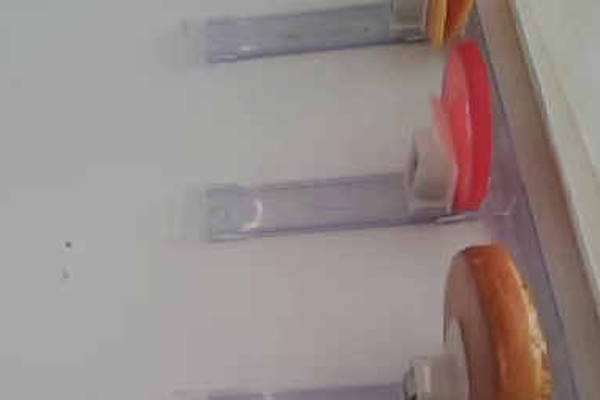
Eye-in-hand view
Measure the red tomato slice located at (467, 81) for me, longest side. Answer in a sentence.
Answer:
I'd guess 78 mm.
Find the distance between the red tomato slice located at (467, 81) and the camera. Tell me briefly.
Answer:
About 350 mm.
